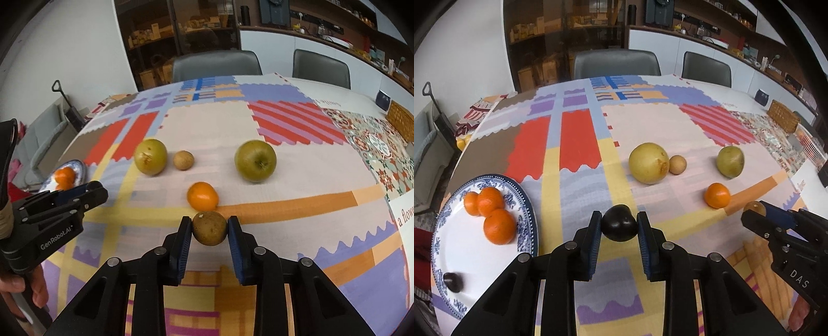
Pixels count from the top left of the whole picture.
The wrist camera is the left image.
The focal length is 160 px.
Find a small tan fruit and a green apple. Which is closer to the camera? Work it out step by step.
Small tan fruit: pixel (183, 160), depth ≈ 20.1 cm
Green apple: pixel (255, 161), depth ≈ 16.1 cm
Depths: 16.1 < 20.1
Closer: green apple
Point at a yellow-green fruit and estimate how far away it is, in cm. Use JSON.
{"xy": [150, 157], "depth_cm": 18.5}
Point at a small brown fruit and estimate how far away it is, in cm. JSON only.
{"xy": [209, 228], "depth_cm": 10.4}
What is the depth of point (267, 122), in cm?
27.1
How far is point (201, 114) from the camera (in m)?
0.313
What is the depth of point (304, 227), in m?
0.141
